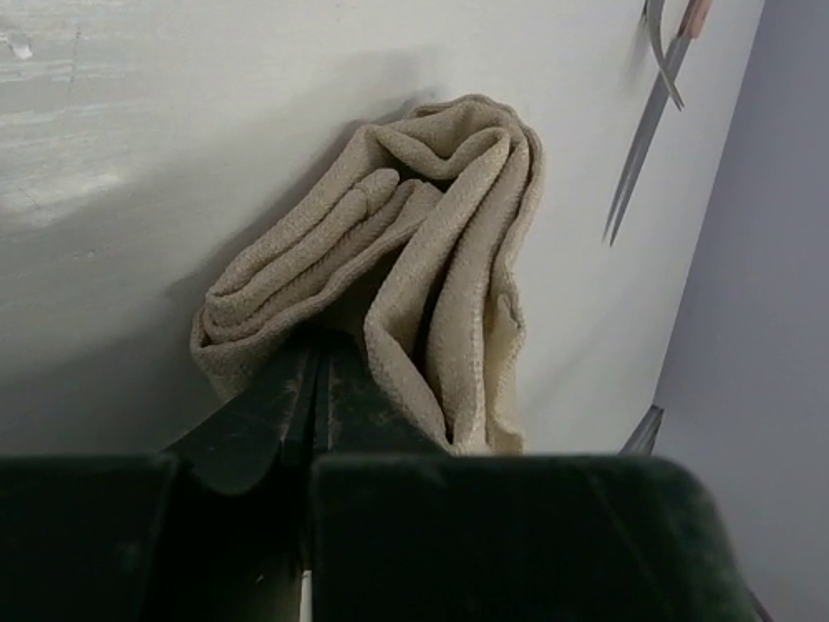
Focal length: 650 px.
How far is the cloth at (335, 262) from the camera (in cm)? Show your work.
True span ≈ 5.6 cm
Edges: (237, 255), (512, 277)
Span in the image = √((512 - 237)² + (277 - 255)²) = 276 px
Distance from the camera = focal length · true span / span in the image = 650 · 5.6 / 276 = 13.2 cm
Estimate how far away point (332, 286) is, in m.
0.132
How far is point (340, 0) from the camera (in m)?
0.136
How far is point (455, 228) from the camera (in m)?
0.131
